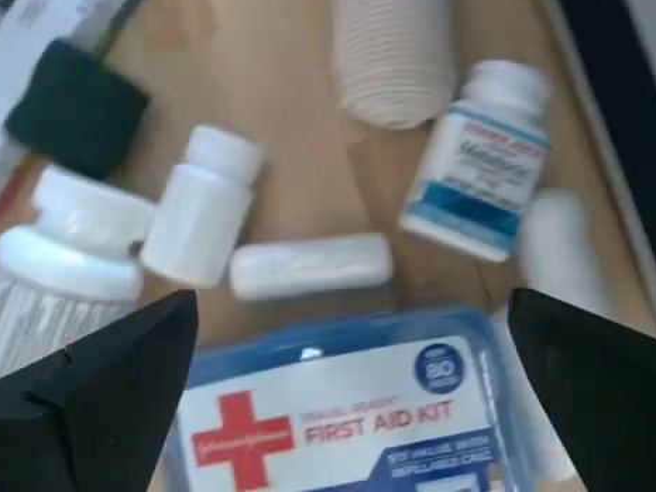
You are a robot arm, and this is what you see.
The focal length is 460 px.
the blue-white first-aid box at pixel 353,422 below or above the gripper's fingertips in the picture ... below
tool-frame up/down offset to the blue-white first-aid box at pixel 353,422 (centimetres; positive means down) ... 9
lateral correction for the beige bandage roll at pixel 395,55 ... right
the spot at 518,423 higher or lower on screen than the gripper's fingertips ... lower
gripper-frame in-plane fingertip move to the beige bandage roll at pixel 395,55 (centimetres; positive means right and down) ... (2, -6)
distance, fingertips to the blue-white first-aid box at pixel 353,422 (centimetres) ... 10
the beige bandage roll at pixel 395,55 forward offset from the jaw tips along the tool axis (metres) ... 0.12
